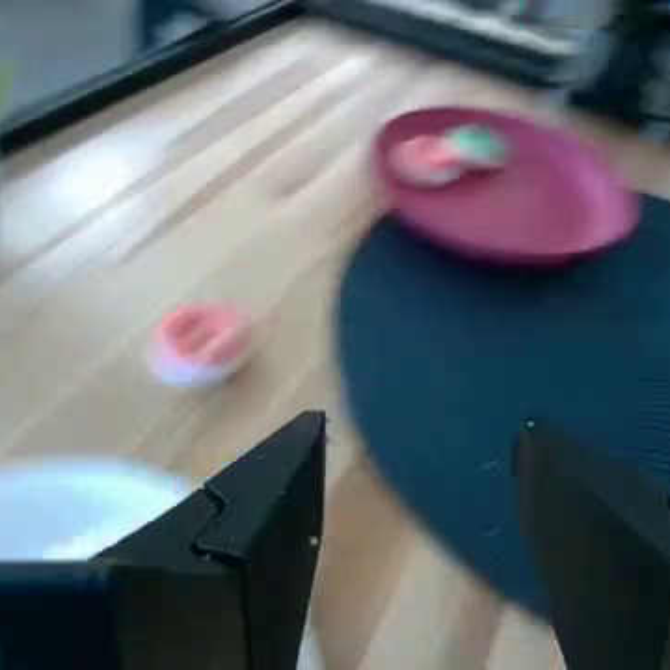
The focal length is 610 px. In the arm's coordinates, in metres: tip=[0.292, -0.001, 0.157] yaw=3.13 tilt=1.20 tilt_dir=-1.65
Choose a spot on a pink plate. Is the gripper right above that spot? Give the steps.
Pink plate: at (533, 213)
Where the gripper would land: below the picture
Offset right in the picture: about 0.133 m
Offset up in the picture: about 0.347 m
Picture right, in the arm's axes = (cos(yaw), sin(yaw)) = (cos(3.13), sin(3.13)) = (-1.000, 0.012)
Picture up, in the arm's axes = (-sin(yaw), cos(yaw)) = (-0.012, -1.000)
Move = offset right * picture right + offset up * picture up = 0.133 * (-1.000, 0.012) + 0.347 * (-0.012, -1.000) = (-0.137, -0.345) m
Goal = tip + move = (0.292, -0.001) + (-0.137, -0.345) = (0.155, -0.346) m
Length of the move = sqrt((-0.137)^2 + (-0.345)^2) = 0.371 m
Lined up (within 0.02 m)? 0.371 >= 0.02, so no
